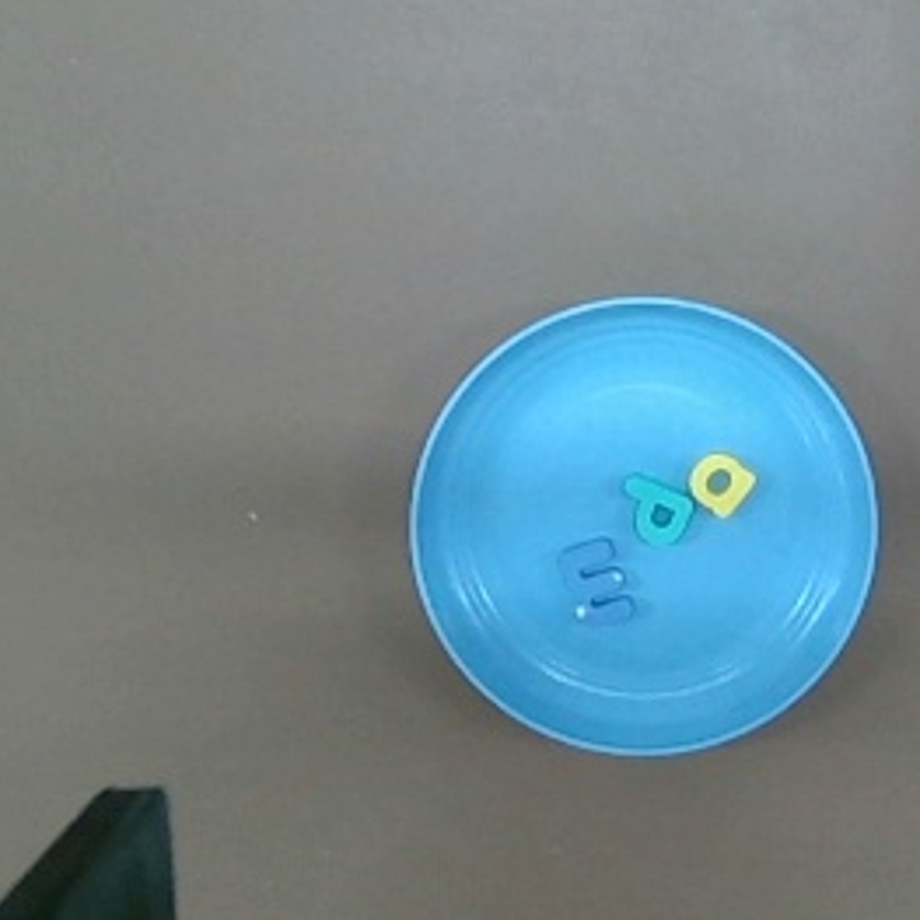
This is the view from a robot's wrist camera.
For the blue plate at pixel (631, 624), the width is 19.5cm.
